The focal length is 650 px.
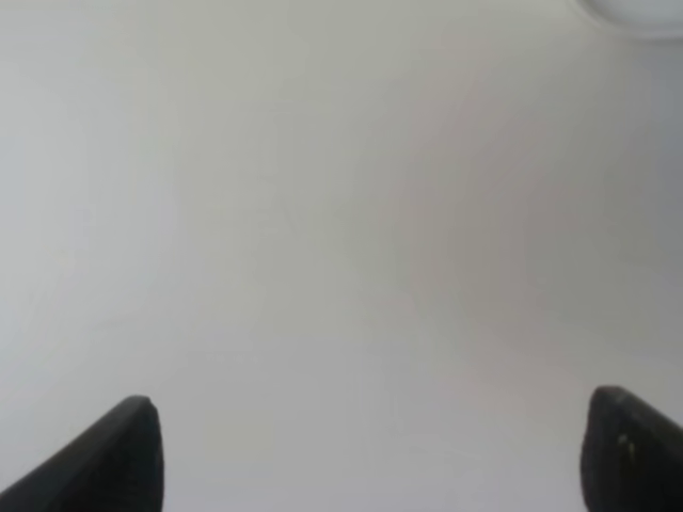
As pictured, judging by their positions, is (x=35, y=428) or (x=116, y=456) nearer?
(x=116, y=456)

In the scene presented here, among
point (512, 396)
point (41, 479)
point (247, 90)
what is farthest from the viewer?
point (512, 396)

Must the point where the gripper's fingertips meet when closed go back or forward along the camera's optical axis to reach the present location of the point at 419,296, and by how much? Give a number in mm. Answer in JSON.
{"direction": "forward", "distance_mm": 102}

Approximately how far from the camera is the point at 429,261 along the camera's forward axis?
22.3 centimetres

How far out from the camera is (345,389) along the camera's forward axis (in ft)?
0.770

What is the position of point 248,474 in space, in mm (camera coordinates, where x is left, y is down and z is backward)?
(37, 80, -242)

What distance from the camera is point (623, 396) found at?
0.114 meters

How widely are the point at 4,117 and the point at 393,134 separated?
12.2 cm

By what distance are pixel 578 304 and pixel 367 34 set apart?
0.385ft

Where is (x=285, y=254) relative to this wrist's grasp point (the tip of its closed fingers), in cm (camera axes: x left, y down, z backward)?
(2.5, -3.2, -9.6)

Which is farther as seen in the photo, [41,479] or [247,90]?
[247,90]

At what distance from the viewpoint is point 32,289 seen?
218 mm

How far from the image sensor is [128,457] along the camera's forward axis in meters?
0.105

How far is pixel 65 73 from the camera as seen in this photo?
200 mm

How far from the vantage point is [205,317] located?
225 millimetres

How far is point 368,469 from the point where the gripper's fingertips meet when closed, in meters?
0.130

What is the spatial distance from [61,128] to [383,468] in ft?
0.534

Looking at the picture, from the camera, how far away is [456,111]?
0.209 meters

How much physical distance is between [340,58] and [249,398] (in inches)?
4.80

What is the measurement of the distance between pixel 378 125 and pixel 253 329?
8.2cm

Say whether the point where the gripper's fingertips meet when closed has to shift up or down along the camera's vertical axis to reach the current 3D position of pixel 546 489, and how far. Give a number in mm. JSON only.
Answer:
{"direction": "down", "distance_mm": 58}

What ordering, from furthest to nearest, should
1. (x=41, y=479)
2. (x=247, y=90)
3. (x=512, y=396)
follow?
(x=512, y=396) > (x=247, y=90) > (x=41, y=479)

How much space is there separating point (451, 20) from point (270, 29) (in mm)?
56

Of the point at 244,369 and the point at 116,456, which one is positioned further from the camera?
the point at 244,369

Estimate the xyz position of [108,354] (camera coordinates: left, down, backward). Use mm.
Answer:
(83, 33, -226)

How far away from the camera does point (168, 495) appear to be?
24.3 cm

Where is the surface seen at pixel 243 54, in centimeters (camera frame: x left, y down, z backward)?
(3.2, -6.3, -20.1)
